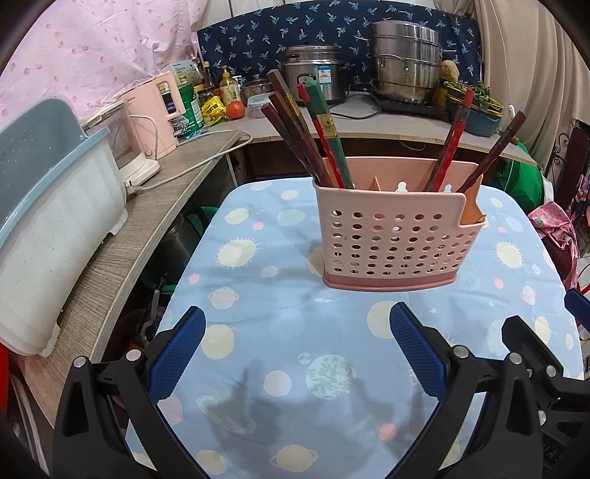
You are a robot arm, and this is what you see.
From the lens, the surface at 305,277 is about 0.295 meters away.
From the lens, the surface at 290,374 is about 0.209 meters away.
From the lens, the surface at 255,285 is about 0.295 meters away.
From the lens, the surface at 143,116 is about 0.409 meters away.
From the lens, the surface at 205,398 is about 0.191 meters away.
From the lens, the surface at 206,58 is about 0.853 meters away.
